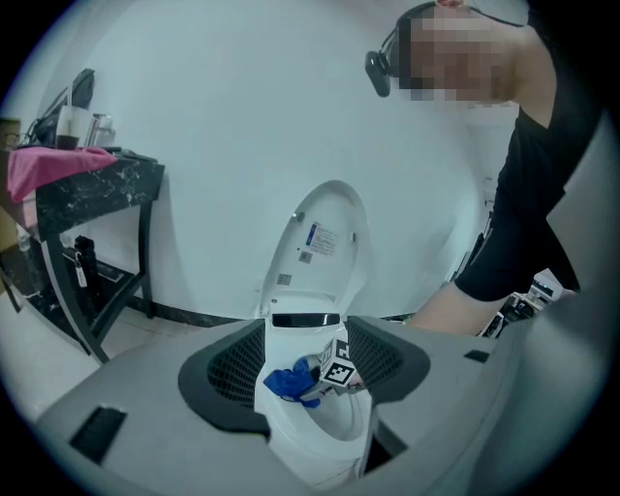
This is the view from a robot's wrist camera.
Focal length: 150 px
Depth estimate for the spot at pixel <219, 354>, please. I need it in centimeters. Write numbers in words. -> six centimetres
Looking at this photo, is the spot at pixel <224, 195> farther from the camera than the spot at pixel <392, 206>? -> no
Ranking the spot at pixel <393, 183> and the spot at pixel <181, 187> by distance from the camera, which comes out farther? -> the spot at pixel <393, 183>
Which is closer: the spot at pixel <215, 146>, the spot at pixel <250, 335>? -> the spot at pixel <250, 335>
